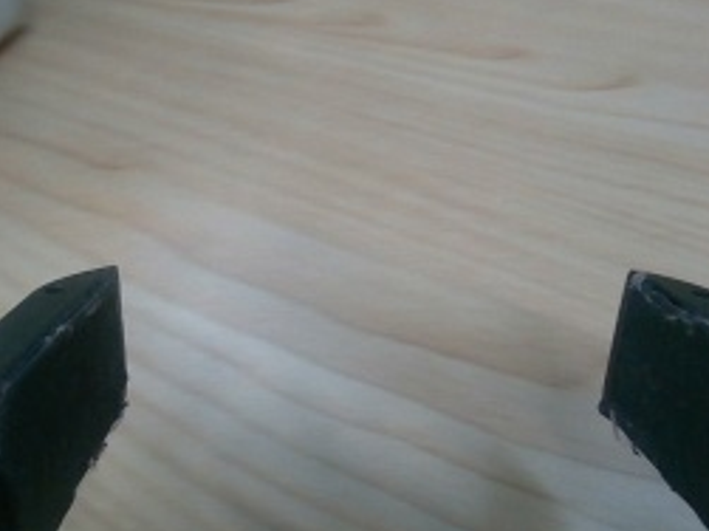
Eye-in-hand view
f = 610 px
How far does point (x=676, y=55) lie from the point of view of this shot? The camera is 0.197 meters from point (x=676, y=55).
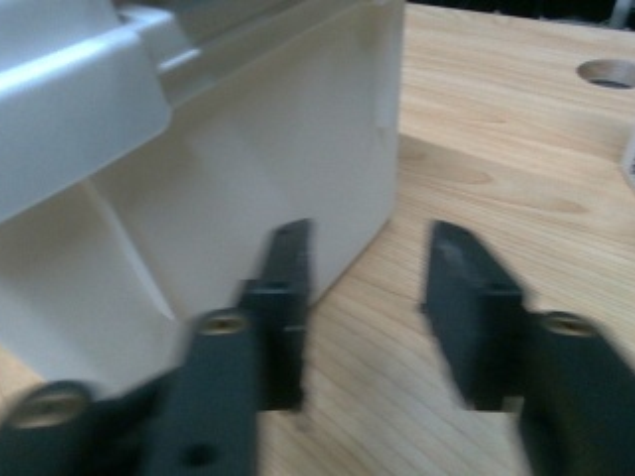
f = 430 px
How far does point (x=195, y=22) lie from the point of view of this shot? The camera is 0.086 meters from point (x=195, y=22).
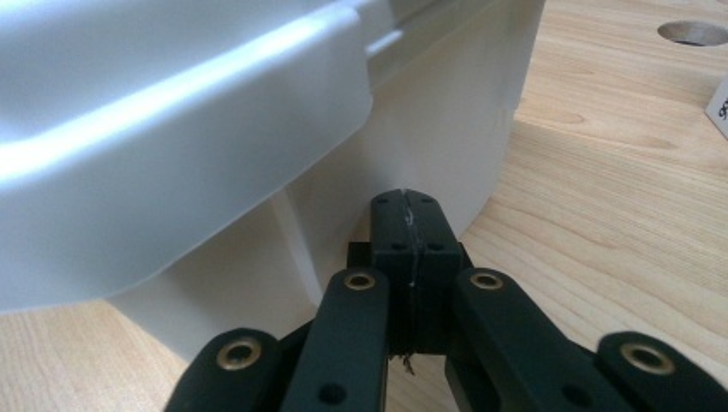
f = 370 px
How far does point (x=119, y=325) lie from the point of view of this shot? The camera is 0.172 meters from point (x=119, y=325).
